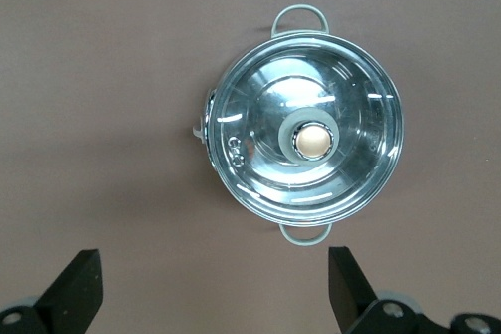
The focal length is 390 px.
Operator: I'm curious how wide the steel pot at (307, 137) is. (Unit: inches) Use a full sentence.
Robot: From the image, the width of the steel pot at (307, 137) is estimated at 9.5 in.
Operator: Estimate the camera's range to the steel pot at (307, 137). (Unit: inches) Use a full sentence.
Robot: The steel pot at (307, 137) appears at a camera distance of 16.6 in.
